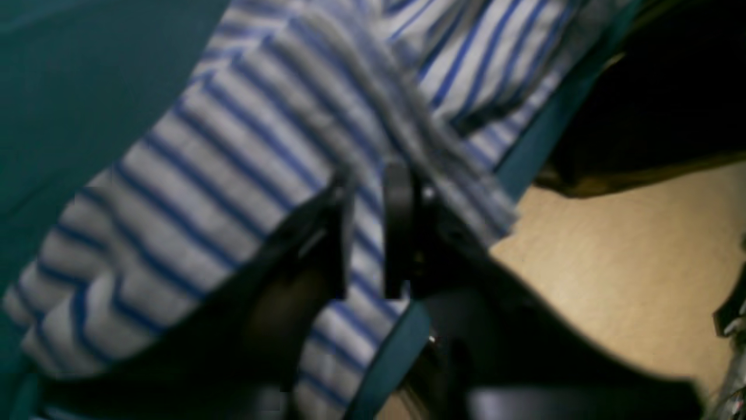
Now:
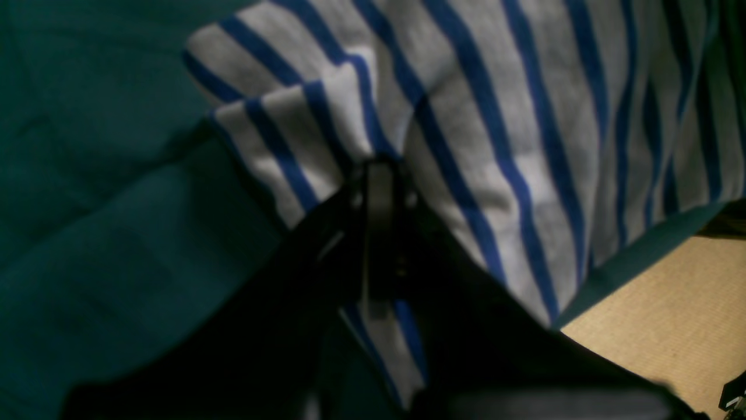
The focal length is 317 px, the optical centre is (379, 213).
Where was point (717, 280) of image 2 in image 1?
[649, 224]
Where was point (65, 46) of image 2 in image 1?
out of view
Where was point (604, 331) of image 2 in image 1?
[574, 305]
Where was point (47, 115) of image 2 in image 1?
out of view
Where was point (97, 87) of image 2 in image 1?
out of view
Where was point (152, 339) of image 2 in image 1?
out of view
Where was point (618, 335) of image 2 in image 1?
[586, 303]
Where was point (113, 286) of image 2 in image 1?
out of view
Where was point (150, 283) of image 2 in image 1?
out of view
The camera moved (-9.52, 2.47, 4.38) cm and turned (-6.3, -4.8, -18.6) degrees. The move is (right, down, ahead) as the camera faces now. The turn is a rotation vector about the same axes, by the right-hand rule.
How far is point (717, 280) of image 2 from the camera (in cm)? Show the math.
Match in image 1: (649, 224)
Lens distortion: too large to triangulate
Depth ≈ 106.7 cm
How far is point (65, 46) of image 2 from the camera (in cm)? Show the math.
Match in image 1: out of view, so can't triangulate
Depth ≈ 11.9 cm
